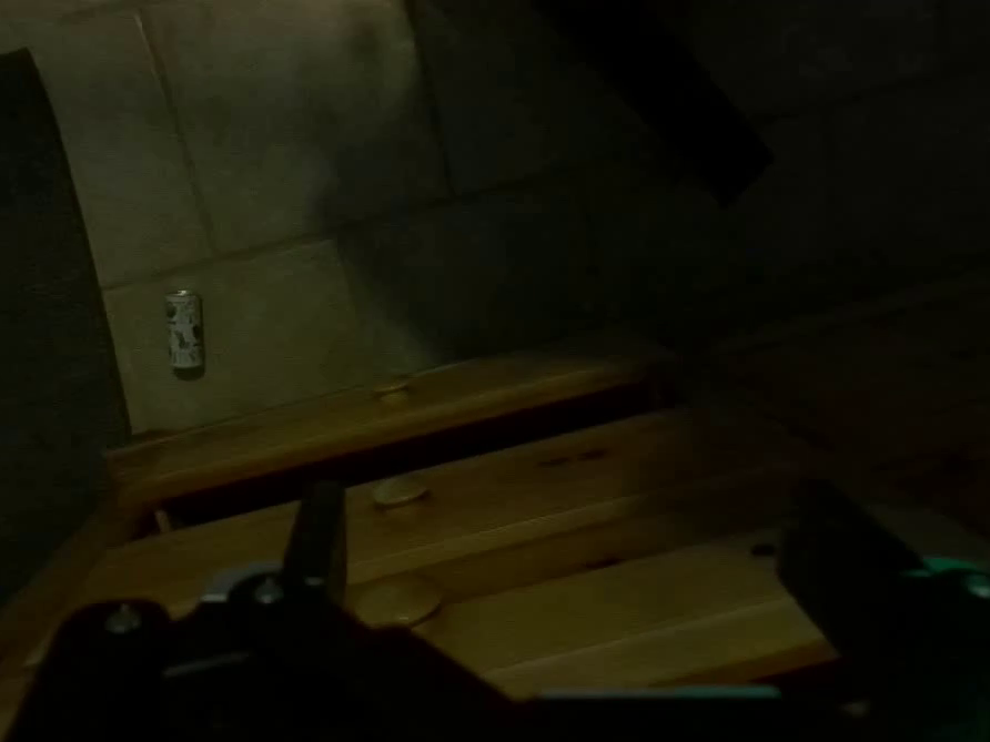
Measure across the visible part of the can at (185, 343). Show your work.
True size: about 11.4 cm
Opposite edges: (182, 289), (188, 378)
Apparent size = sqrt((188 - 182)^2 + (378 - 289)^2) = 89 px
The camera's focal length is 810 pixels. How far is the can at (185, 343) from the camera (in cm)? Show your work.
Distance = focal length * true size / apparent size = 810 * 11.4 / 89 = 103.8 cm
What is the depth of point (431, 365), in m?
1.057
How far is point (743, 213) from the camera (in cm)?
102.3
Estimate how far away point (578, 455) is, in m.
0.620
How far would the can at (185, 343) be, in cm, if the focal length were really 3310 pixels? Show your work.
Distance = focal length * true size / apparent size = 3310 * 11.4 / 89 = 424.0 cm
